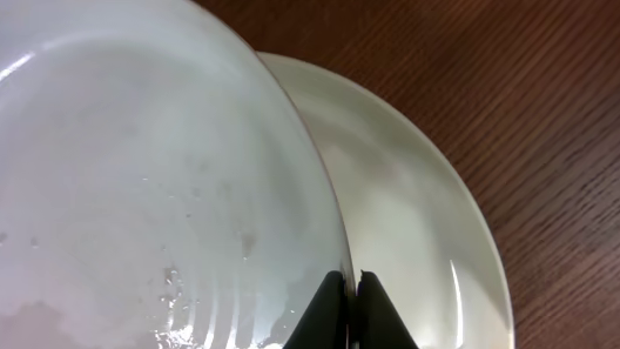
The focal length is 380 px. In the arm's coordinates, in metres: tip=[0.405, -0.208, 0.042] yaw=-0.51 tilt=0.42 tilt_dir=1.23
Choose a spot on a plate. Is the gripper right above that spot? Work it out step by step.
Plate: pixel (418, 233)
Where the gripper would land: (361, 238)
Offset right in the picture ≈ 0.021 m
Offset up in the picture ≈ 0.003 m
Picture right, in the arm's axes = (cos(yaw), sin(yaw)) = (cos(-0.51), sin(-0.51)) = (0.873, -0.488)
Picture up, in the arm's axes = (-sin(yaw), cos(yaw)) = (0.488, 0.873)
Move = offset right · picture right + offset up · picture up = 0.021 · (0.873, -0.488) + 0.003 · (0.488, 0.873) = (0.020, -0.008) m
New position = tip + move = (0.405, -0.208) + (0.020, -0.008) = (0.425, -0.216) m
Distance to move = √(0.020² + (-0.008)²) = 0.022 m
Lined up (within 0.02 m)? 0.022 ≥ 0.02, so no
